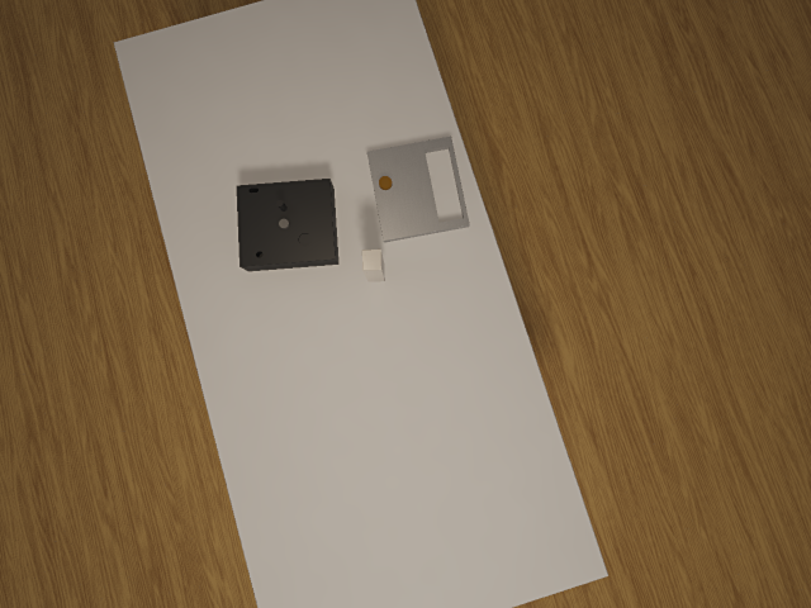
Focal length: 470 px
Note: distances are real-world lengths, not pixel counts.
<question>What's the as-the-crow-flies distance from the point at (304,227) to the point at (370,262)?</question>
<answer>163 mm</answer>
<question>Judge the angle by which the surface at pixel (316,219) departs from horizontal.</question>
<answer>0 deg</answer>
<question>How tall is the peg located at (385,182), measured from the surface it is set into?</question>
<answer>8 mm</answer>
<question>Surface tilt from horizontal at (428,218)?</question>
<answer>0 deg</answer>
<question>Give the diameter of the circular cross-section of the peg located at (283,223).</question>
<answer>17 mm</answer>
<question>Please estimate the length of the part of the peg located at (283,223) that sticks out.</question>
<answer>7 mm</answer>
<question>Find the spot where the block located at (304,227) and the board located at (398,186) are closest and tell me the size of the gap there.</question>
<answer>74 mm</answer>
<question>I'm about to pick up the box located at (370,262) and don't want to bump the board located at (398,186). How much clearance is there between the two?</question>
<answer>39 mm</answer>
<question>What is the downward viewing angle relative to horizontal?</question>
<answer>84 deg</answer>
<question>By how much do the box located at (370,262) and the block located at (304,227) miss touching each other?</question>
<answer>54 mm</answer>
